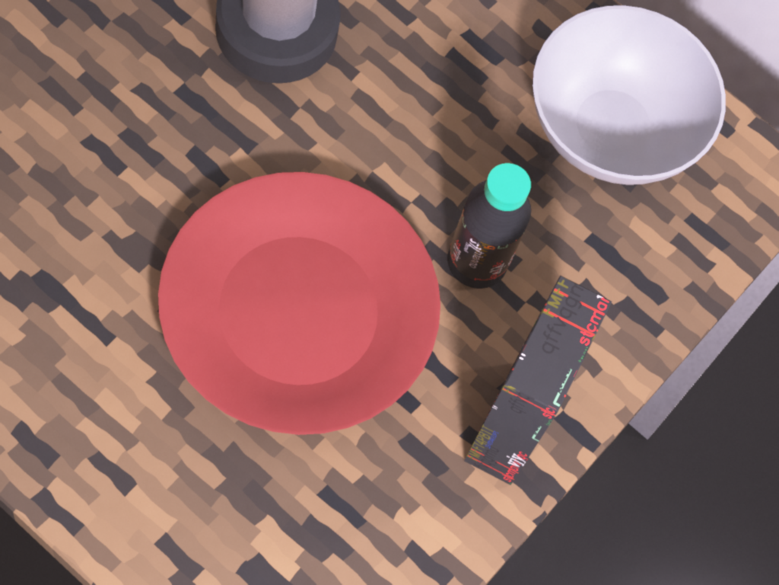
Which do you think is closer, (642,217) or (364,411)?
(364,411)

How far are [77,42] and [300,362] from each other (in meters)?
0.311

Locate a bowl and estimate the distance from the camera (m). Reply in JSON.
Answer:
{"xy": [627, 94], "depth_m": 1.397}

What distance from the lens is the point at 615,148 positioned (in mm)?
1378

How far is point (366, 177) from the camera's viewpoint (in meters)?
1.348

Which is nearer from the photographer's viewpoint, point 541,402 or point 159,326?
point 541,402

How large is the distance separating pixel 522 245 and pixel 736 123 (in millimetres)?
209

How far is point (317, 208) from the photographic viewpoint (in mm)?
1319

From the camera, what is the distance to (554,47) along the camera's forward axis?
4.464 feet

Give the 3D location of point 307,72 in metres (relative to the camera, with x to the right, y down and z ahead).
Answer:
(-0.063, -0.169, 1.364)

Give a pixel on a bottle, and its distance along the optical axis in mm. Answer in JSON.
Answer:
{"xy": [491, 227], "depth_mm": 1232}

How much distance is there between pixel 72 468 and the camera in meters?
1.237

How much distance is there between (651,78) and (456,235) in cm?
22.9

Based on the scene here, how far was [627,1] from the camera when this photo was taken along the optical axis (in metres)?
1.620

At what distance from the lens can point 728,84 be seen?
63.04 inches

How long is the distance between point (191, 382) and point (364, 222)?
0.181 m

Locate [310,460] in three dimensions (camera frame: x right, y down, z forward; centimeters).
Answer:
(-5.6, 11.9, 125.9)

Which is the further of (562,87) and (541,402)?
(562,87)

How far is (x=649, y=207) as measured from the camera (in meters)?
1.366
